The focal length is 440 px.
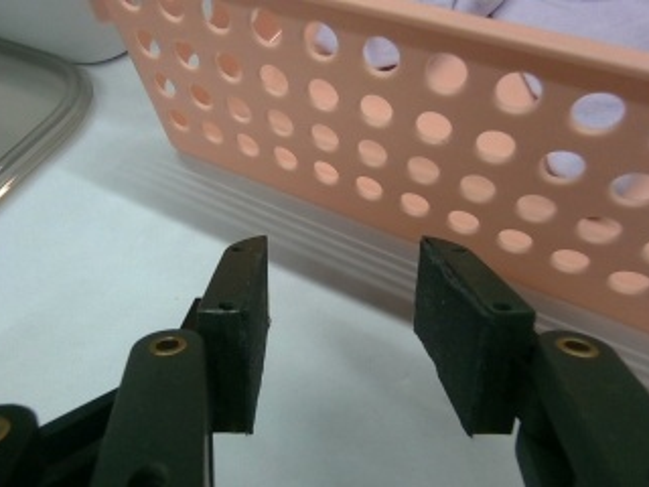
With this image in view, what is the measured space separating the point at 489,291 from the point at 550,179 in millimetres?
44

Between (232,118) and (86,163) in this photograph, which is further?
(86,163)

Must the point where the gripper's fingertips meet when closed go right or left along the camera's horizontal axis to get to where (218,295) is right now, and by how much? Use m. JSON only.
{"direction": "left", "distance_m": 0.022}

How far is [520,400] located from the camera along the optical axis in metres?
0.072

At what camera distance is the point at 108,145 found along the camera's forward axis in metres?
0.183

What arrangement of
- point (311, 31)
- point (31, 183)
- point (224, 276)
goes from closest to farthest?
1. point (224, 276)
2. point (311, 31)
3. point (31, 183)

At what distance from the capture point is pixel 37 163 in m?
0.177

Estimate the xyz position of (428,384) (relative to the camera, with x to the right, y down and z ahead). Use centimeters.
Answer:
(3.0, 4.0, 12.7)

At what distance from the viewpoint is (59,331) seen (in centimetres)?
13.7

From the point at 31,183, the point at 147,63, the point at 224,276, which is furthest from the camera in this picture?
the point at 31,183

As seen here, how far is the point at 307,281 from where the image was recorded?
14.6 centimetres

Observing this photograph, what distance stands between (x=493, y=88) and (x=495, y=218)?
0.135ft

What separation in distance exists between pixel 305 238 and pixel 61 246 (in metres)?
0.088

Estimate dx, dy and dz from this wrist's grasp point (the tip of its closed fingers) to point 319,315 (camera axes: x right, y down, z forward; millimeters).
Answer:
(-5, 16, 27)

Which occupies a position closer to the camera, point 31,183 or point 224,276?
point 224,276

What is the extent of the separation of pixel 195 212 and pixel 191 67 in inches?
2.07

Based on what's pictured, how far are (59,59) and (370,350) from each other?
0.202m

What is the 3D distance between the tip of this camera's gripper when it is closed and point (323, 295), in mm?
33

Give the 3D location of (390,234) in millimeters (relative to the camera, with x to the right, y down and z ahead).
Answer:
(23, -3, 154)

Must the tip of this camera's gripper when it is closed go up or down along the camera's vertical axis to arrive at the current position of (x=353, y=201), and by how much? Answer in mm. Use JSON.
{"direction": "up", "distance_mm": 20}

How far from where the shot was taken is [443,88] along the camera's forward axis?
9.9 cm

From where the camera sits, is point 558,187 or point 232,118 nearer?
point 558,187

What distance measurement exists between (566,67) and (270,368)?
103 mm

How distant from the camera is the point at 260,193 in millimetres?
167

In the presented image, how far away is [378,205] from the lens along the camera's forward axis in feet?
0.468

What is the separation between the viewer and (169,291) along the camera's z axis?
14.4 cm

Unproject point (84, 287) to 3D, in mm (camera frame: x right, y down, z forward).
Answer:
(-82, 15, 146)
